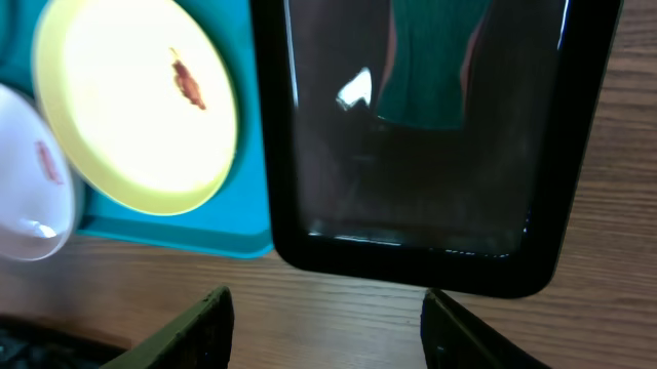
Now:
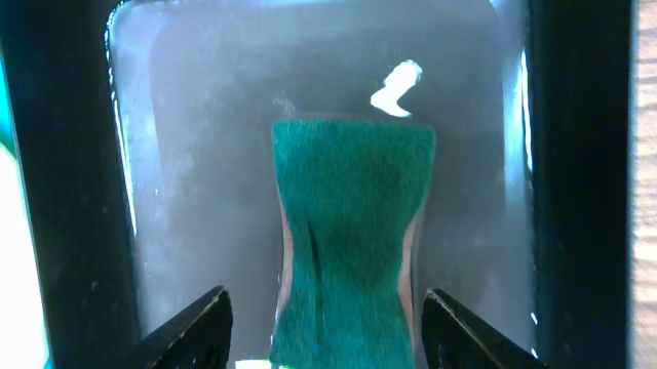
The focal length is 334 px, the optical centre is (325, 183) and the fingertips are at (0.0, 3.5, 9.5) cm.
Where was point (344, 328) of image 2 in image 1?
[424, 89]
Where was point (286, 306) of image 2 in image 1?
[390, 78]
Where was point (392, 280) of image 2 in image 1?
[457, 65]
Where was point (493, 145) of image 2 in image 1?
out of view
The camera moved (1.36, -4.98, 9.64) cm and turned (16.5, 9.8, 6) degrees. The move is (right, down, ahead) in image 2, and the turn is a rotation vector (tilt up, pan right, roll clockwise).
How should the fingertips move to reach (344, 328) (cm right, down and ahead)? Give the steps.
In image 1: (424, 89)
Lens distortion: small
With the camera's turn undone = (424, 89) rotated by (-16.5, -9.8, -6) degrees = (357, 183)
Shift in y = 183 - 328 = -145 px
Pixels from centre = 183 - 183 = 0 px
Depth = (focal length * move down - pixels from centre * move ahead) / shift = (334 * (-4.98) - 0 * 9.64) / (-145) = (-1663.32 - 0) / (-145) = -1663.32 / (-145) = 11.5 cm
Right of the camera = (x - centre x) * depth / focal length = (344 - 325) * 11.5 / 334 = 0.7 cm
Down from the camera = (y - centre y) * depth / focal length = (328 - 183) * 11.5 / 334 = 5.0 cm
Offset = (right, down, depth) - fingertips = (0.7, 5.0, 11.5) - (0.0, 3.5, 9.5) = (0.7, 1.5, 2.0) cm
Between the fingers? no
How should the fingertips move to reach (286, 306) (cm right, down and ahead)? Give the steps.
In image 1: (390, 78)
Lens distortion: small
With the camera's turn undone = (390, 78) rotated by (-16.5, -9.8, -6) degrees = (324, 175)
Shift in y = 175 - 306 = -131 px
Pixels from centre = 175 - 183 = -8 px
Depth = (focal length * move down - pixels from centre * move ahead) / shift = (334 * (-4.98) - (-8) * 9.64) / (-131) = (-1663.32 - (-77.12)) / (-131) = -1586.2 / (-131) = 12.1 cm
Right of the camera = (x - centre x) * depth / focal length = (286 - 325) * 12.1 / 334 = -1.4 cm
Down from the camera = (y - centre y) * depth / focal length = (306 - 183) * 12.1 / 334 = 4.5 cm
Offset = (right, down, depth) - fingertips = (-1.4, 4.5, 12.1) - (0.0, 3.5, 9.5) = (-1.4, 1.0, 2.6) cm
Between the fingers? no
